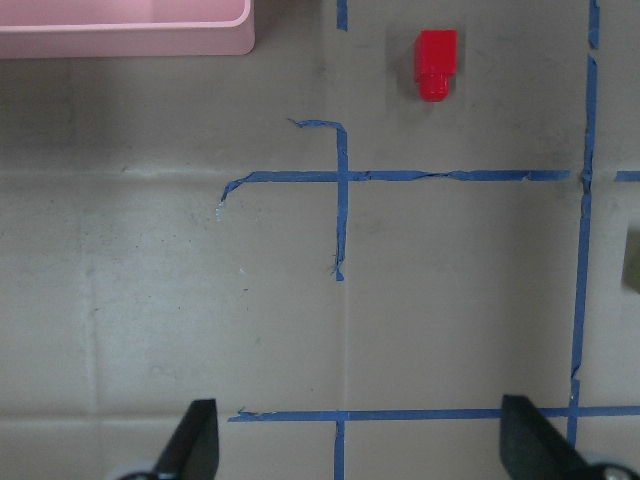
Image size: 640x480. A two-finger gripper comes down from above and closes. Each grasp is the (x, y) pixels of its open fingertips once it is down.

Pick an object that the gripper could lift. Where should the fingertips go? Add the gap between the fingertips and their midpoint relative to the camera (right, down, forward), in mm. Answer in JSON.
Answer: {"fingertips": [[402, 71], [459, 70]], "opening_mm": 53, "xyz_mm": [97, -153, 426]}

